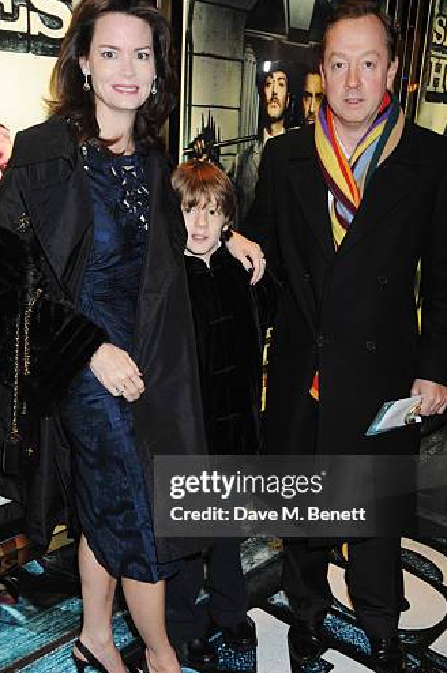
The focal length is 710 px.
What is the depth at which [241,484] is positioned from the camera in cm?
235

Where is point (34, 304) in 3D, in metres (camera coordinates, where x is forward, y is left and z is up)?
(1.71, 0.45, 0.08)

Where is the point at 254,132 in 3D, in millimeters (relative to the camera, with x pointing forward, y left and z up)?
(3250, -139, 922)

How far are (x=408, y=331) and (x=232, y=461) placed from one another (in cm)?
67

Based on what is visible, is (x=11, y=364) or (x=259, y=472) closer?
(x=11, y=364)

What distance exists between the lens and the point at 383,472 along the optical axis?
2.25 meters

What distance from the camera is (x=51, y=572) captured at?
2776 millimetres

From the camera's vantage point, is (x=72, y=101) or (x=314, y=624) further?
(x=314, y=624)

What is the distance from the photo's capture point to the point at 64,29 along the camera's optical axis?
2.52 metres

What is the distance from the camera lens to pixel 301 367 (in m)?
2.16

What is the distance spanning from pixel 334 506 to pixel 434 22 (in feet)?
10.5

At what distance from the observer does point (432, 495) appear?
137 inches

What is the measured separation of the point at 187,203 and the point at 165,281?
30 cm

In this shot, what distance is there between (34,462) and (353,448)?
3.08 feet

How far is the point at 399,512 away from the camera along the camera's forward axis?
2281mm

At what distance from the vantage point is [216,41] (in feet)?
9.62

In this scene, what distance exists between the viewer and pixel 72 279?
1722mm

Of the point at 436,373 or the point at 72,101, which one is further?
the point at 436,373

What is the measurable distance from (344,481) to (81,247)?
3.67 ft

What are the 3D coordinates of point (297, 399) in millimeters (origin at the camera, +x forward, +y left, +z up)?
(2180, -228, -195)

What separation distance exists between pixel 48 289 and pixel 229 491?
1.06 m
